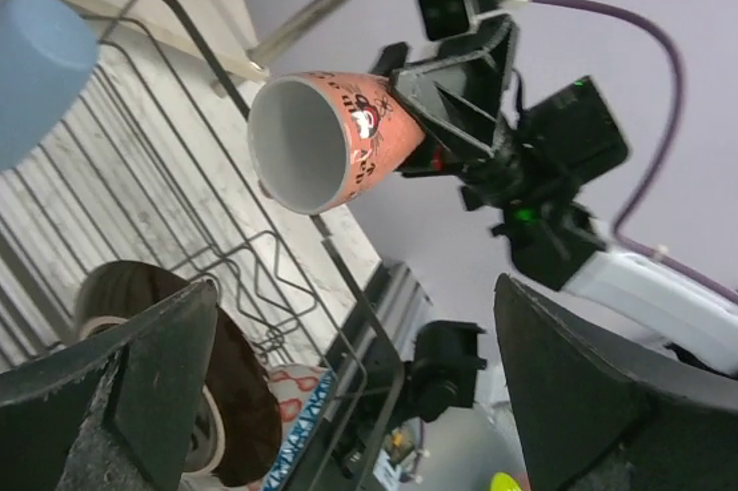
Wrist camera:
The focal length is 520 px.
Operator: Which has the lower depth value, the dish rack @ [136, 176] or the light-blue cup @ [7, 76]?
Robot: the light-blue cup
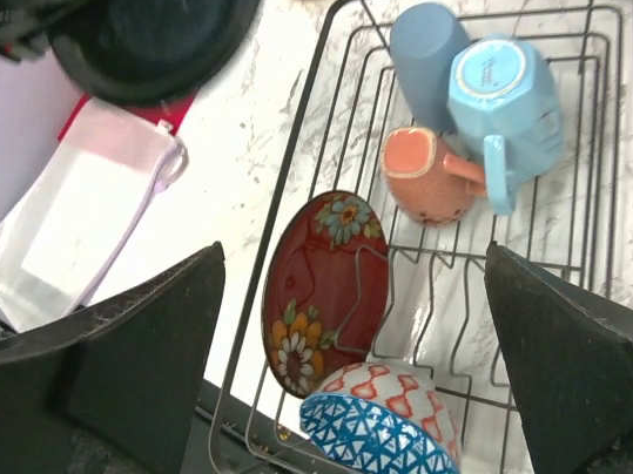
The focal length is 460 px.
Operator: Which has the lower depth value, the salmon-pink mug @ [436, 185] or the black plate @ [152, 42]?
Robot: the black plate
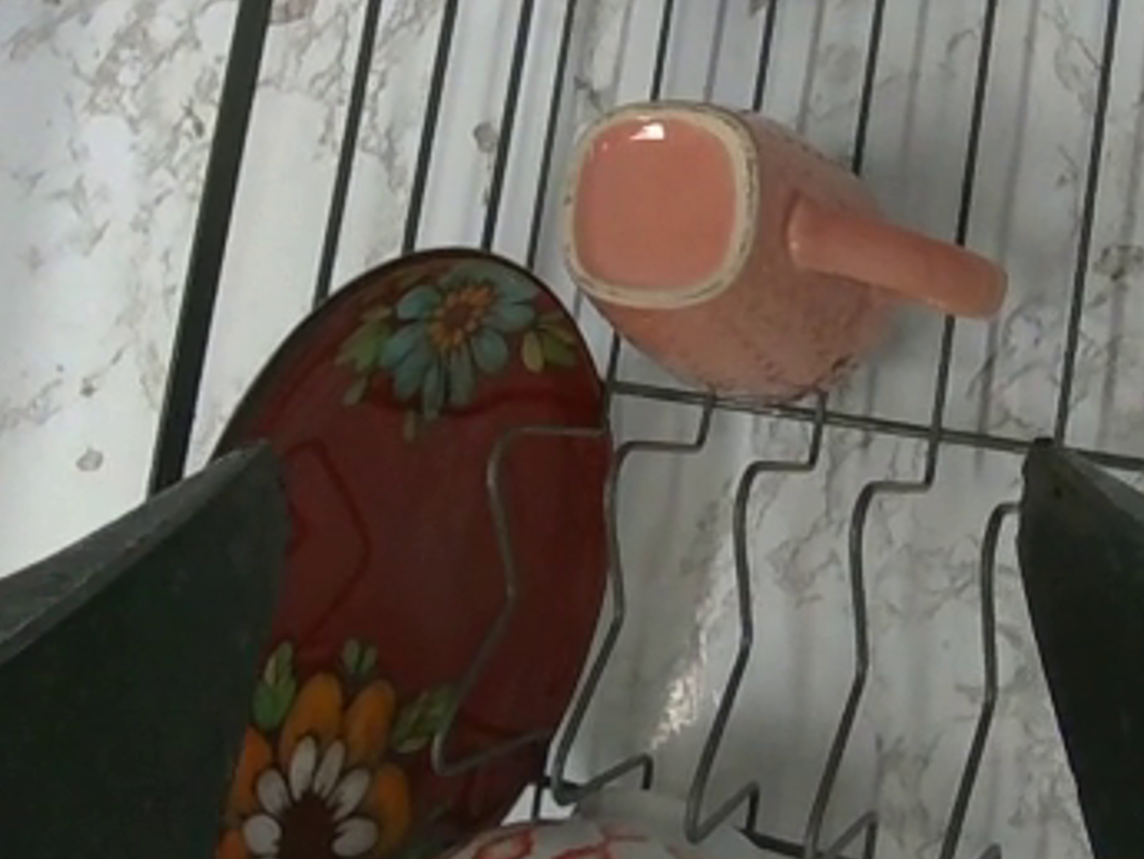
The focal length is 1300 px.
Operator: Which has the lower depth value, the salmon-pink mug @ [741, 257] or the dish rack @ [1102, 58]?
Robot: the salmon-pink mug
